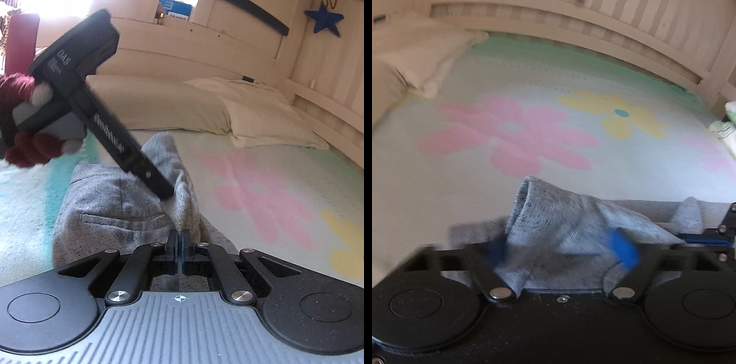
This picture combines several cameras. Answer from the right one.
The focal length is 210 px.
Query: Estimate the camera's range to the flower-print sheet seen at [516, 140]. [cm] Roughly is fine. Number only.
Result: 32
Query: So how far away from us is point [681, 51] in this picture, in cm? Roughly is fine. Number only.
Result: 91
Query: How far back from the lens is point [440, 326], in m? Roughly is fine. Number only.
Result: 0.04
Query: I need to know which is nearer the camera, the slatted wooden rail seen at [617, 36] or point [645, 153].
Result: point [645, 153]
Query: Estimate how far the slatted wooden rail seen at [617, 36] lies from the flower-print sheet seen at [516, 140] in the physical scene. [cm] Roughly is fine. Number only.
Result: 95
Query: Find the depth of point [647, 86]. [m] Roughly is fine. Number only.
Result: 0.83
